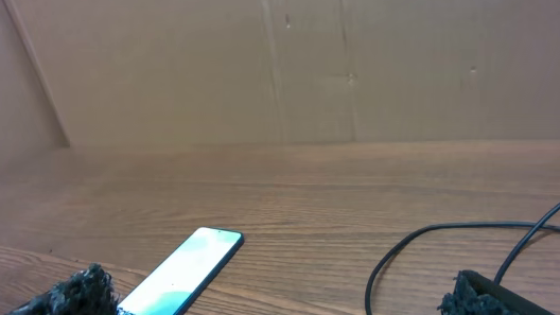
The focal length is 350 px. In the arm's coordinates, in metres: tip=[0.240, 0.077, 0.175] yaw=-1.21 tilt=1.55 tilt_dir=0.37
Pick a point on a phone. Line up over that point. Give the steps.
Phone: pixel (153, 309)
Going straight down, the gripper lands: below the picture
Offset right in the picture: about -0.171 m
Offset up in the picture: about 0.173 m
Picture right, in the arm's axes = (cos(yaw), sin(yaw)) = (cos(-1.21), sin(-1.21)) = (0.353, -0.936)
Picture up, in the arm's axes = (-sin(yaw), cos(yaw)) = (0.936, 0.353)
Move = offset right * picture right + offset up * picture up = -0.171 * (0.353, -0.936) + 0.173 * (0.936, 0.353) = (0.102, 0.221) m
Goal = tip + move = (0.240, 0.077) + (0.102, 0.221) = (0.342, 0.298) m
Length of the move = sqrt(0.102^2 + 0.221^2) = 0.243 m
Lined up already (within 0.02 m)? 0.243 >= 0.02, so no
